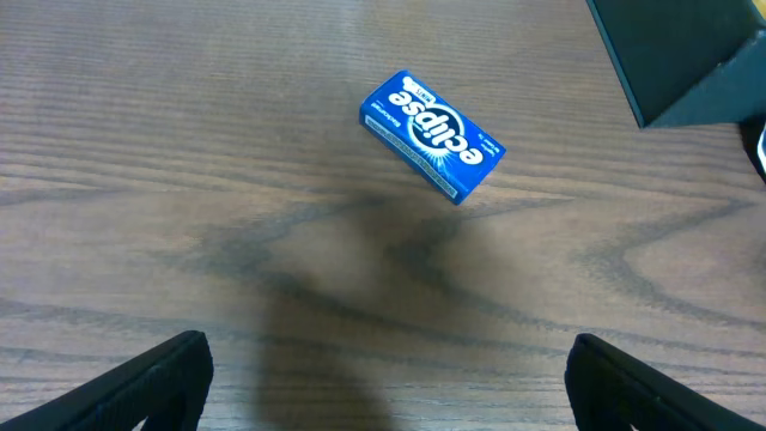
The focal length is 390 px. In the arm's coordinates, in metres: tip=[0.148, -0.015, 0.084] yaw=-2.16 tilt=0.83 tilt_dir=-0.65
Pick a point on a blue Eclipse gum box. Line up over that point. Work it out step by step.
Blue Eclipse gum box: at (426, 132)
Going straight down, the gripper lands at: (368, 361)
Gap right in the picture ~ 0.028 m
Gap up in the picture ~ 0.115 m
Picture right, in the arm's axes = (cos(yaw), sin(yaw)) = (cos(-2.16), sin(-2.16)) = (-0.556, -0.831)
Picture up, in the arm's axes = (-sin(yaw), cos(yaw)) = (0.831, -0.556)
Move = gap right * picture right + gap up * picture up = 0.028 * (-0.556, -0.831) + 0.115 * (0.831, -0.556) = (0.080, -0.087) m
Goal = tip + move = (0.148, -0.015) + (0.080, -0.087) = (0.228, -0.102) m
Distance to move = sqrt(0.080**2 + (-0.087)**2) = 0.118 m
Lined up to begin with (within 0.02 m)? 0.118 >= 0.02, so no
